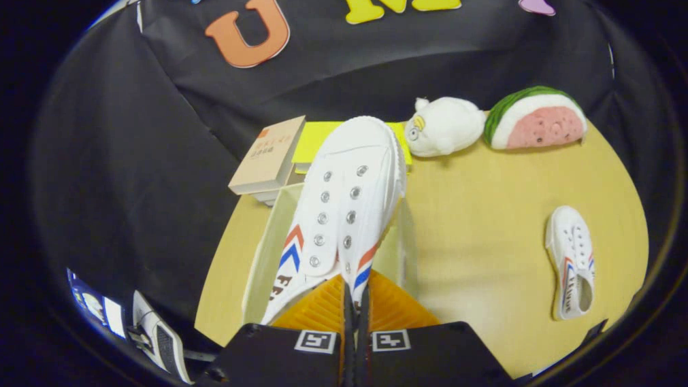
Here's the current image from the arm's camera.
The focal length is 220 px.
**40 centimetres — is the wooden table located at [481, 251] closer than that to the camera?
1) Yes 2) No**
1)

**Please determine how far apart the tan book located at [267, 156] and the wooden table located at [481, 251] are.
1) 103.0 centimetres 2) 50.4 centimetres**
2)

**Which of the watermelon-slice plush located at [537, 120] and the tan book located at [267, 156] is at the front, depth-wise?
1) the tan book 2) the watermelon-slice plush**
2)

